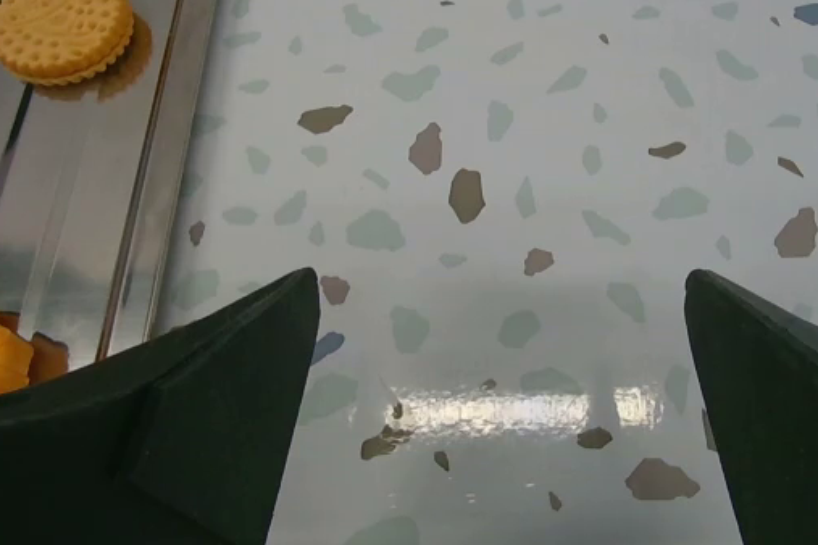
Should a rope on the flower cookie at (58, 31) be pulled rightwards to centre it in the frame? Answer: yes
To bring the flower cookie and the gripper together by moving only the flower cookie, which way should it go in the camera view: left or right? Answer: right
